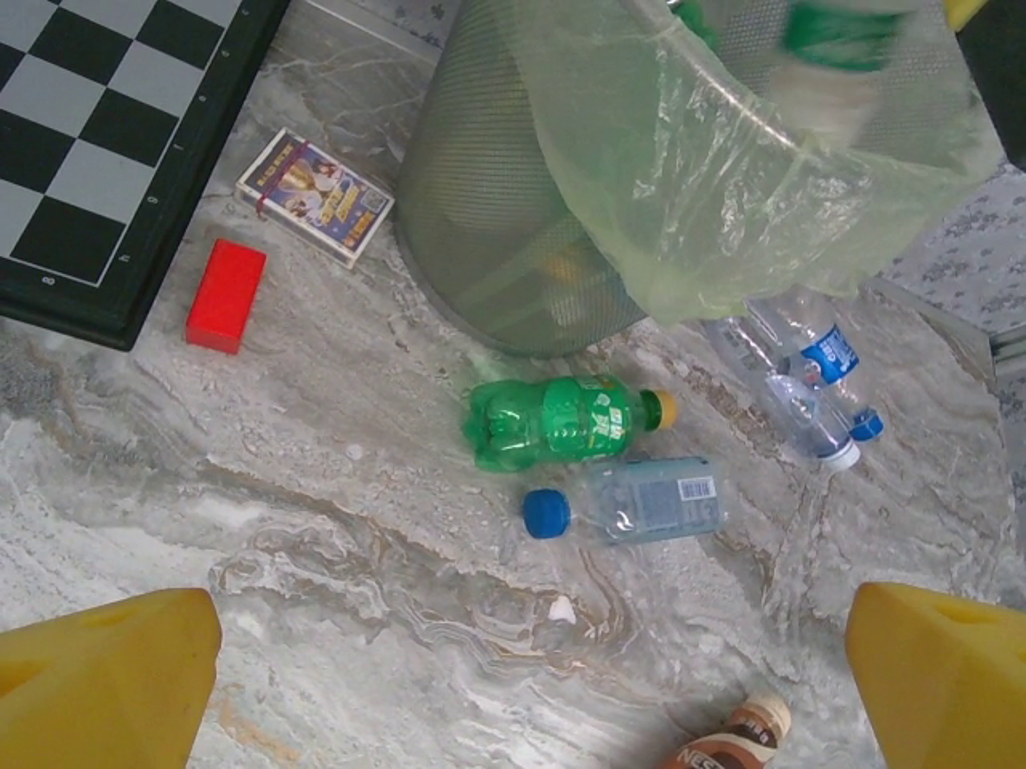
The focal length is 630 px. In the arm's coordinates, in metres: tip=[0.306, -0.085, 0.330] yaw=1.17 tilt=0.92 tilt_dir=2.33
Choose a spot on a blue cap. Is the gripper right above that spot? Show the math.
Blue cap: pixel (547, 508)
Spot straight below the gripper: (275, 625)
Error right in the picture ≈ 0.153 m
Error up in the picture ≈ 0.072 m
Picture right, in the arm's axes = (cos(yaw), sin(yaw)) = (cos(1.17), sin(1.17)) = (0.390, 0.921)
Picture up, in the arm's axes = (-sin(yaw), cos(yaw)) = (-0.921, 0.390)
Move = error right * picture right + error up * picture up = 0.153 * (0.390, 0.921) + 0.072 * (-0.921, 0.390) = (-0.007, 0.169) m
Target = tip + move = (0.306, -0.085) + (-0.007, 0.169) = (0.299, 0.084) m
Distance to move = sqrt((-0.007)^2 + 0.169^2) = 0.169 m
Lined up (within 0.02 m)? 0.169 >= 0.02, so no
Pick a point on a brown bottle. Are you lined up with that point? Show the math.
Brown bottle: pixel (754, 732)
Spot straight below the gripper: (275, 625)
Error right in the picture ≈ 0.324 m
Error up in the picture ≈ -0.070 m
Picture right, in the arm's axes = (cos(yaw), sin(yaw)) = (cos(1.17), sin(1.17)) = (0.390, 0.921)
Picture up, in the arm's axes = (-sin(yaw), cos(yaw)) = (-0.921, 0.390)
Move = error right * picture right + error up * picture up = 0.324 * (0.390, 0.921) + (-0.070) * (-0.921, 0.390) = (0.191, 0.271) m
Target = tip + move = (0.306, -0.085) + (0.191, 0.271) = (0.497, 0.186) m
Distance to move = sqrt(0.191^2 + 0.271^2) = 0.332 m
Lined up (within 0.02 m)? 0.332 >= 0.02, so no
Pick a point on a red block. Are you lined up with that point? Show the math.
Red block: pixel (226, 295)
Spot straight below the gripper: (275, 625)
Error right in the picture ≈ -0.056 m
Error up in the picture ≈ 0.181 m
Picture right, in the arm's axes = (cos(yaw), sin(yaw)) = (cos(1.17), sin(1.17)) = (0.390, 0.921)
Picture up, in the arm's axes = (-sin(yaw), cos(yaw)) = (-0.921, 0.390)
Move = error right * picture right + error up * picture up = -0.056 * (0.390, 0.921) + 0.181 * (-0.921, 0.390) = (-0.189, 0.019) m
Target = tip + move = (0.306, -0.085) + (-0.189, 0.019) = (0.117, -0.066) m
Distance to move = sqrt((-0.189)^2 + 0.019^2) = 0.190 m
Lined up (within 0.02 m)? 0.190 >= 0.02, so no
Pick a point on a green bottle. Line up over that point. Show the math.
Green bottle: pixel (568, 417)
Spot straight below the gripper: (275, 625)
Error right in the picture ≈ 0.158 m
Error up in the picture ≈ 0.129 m
Picture right, in the arm's axes = (cos(yaw), sin(yaw)) = (cos(1.17), sin(1.17)) = (0.390, 0.921)
Picture up, in the arm's axes = (-sin(yaw), cos(yaw)) = (-0.921, 0.390)
Move = error right * picture right + error up * picture up = 0.158 * (0.390, 0.921) + 0.129 * (-0.921, 0.390) = (-0.057, 0.196) m
Target = tip + move = (0.306, -0.085) + (-0.057, 0.196) = (0.249, 0.111) m
Distance to move = sqrt((-0.057)^2 + 0.196^2) = 0.204 m
Lined up already (within 0.02 m)? 0.204 >= 0.02, so no
